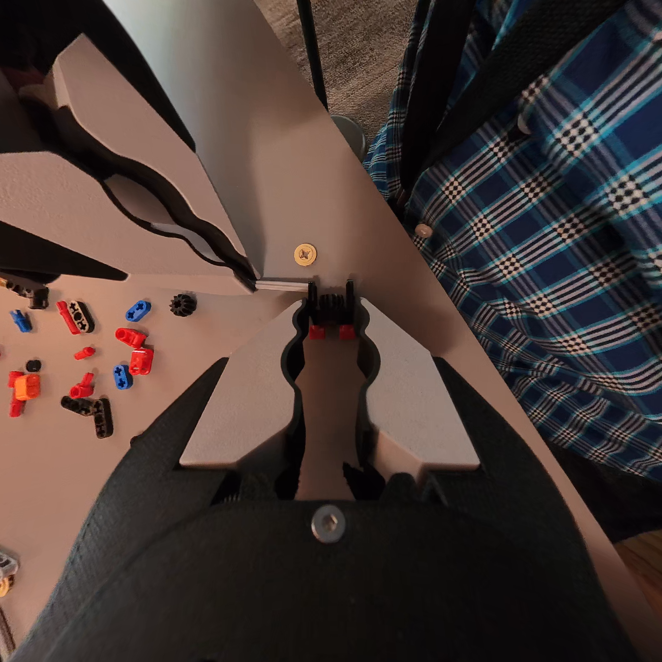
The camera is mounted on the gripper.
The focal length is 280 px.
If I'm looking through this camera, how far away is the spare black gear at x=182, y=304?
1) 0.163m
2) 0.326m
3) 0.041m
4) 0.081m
1
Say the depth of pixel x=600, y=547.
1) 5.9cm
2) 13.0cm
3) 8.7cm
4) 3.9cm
2
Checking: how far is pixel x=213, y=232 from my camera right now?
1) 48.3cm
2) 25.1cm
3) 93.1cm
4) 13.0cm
4
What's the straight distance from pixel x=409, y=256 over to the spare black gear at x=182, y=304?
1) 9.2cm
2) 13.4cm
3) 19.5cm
2
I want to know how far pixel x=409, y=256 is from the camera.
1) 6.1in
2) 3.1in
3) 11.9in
1
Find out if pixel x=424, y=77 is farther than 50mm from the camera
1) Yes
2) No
1
